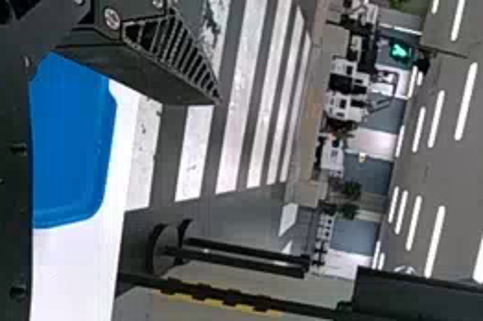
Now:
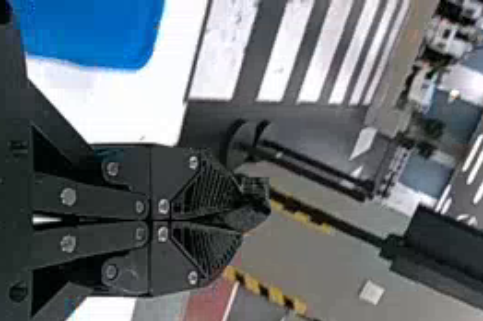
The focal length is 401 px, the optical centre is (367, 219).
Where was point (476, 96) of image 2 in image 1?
[383, 153]
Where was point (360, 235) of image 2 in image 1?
[308, 311]
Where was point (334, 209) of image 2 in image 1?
[275, 292]
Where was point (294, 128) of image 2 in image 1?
[217, 220]
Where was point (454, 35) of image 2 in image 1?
[350, 104]
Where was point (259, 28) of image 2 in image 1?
[164, 135]
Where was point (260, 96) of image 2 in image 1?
[178, 196]
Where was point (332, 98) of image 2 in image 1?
[249, 183]
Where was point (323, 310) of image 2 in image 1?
out of view
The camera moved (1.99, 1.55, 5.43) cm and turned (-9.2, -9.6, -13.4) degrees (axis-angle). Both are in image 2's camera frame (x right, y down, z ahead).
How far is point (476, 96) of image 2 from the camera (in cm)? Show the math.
In image 1: (383, 153)
Lens distortion: small
Without the rotation = (383, 153) rotated by (9.2, 9.6, 13.4) degrees = (477, 97)
Disparity in x = 477 - 476 = 1 px, too small to triangulate
Estimated depth ~ 1094.1 cm
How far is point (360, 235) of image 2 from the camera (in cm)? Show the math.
In image 1: (308, 311)
Lens distortion: small
Without the rotation = (308, 311) rotated by (9.2, 9.6, 13.4) degrees = (364, 237)
Disparity in x = 364 - 360 = 4 px, too small to triangulate
Estimated depth ~ 163.0 cm
